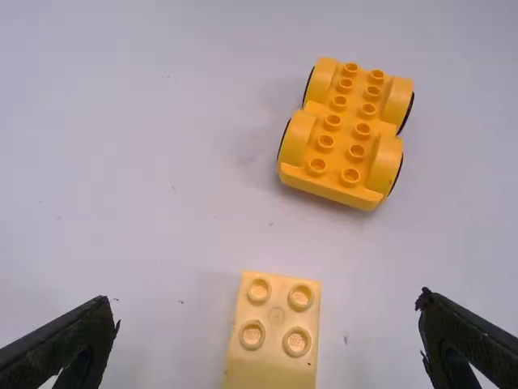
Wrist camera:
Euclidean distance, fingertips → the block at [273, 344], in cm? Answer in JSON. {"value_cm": 2.3}
